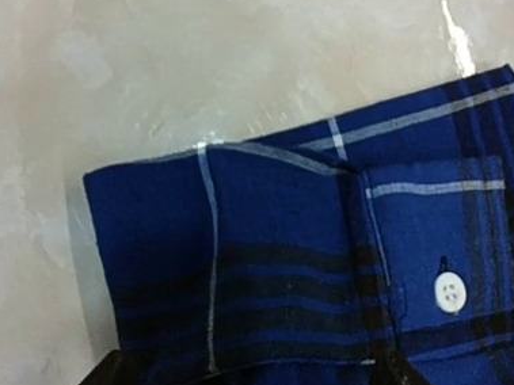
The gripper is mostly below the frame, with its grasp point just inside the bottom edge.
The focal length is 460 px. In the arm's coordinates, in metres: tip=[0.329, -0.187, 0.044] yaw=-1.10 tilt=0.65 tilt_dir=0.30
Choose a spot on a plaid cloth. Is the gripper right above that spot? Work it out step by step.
Plaid cloth: at (275, 256)
Spot straight below the gripper: (253, 374)
Error right in the picture ≈ 0.007 m
Error up in the picture ≈ 0.027 m
Picture right, in the arm's axes = (cos(yaw), sin(yaw)) = (cos(-1.10), sin(-1.10)) = (0.454, -0.891)
Picture up, in the arm's axes = (-sin(yaw), cos(yaw)) = (0.891, 0.454)
Move = error right × picture right + error up × picture up = 0.007 × (0.454, -0.891) + 0.027 × (0.891, 0.454) = (0.027, 0.006) m
New position = tip + move = (0.329, -0.187) + (0.027, 0.006) = (0.356, -0.181) m
Distance to move = √(0.027² + 0.006²) = 0.028 m
Lined up (within 0.02 m)? 0.028 ≥ 0.02, so no
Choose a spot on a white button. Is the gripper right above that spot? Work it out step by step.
White button: at (450, 290)
Spot straight below the gripper: (253, 374)
Error right in the picture ≈ 0.062 m
Error up in the picture ≈ 0.014 m
Picture right, in the arm's axes = (cos(yaw), sin(yaw)) = (cos(-1.10), sin(-1.10)) = (0.454, -0.891)
Picture up, in the arm's axes = (-sin(yaw), cos(yaw)) = (0.891, 0.454)
Move = error right × picture right + error up × picture up = 0.062 × (0.454, -0.891) + 0.014 × (0.891, 0.454) = (0.041, -0.049) m
New position = tip + move = (0.329, -0.187) + (0.041, -0.049) = (0.370, -0.236) m
Distance to move = √(0.041² + (-0.049)²) = 0.064 m
Lined up (within 0.02 m)? 0.064 ≥ 0.02, so no
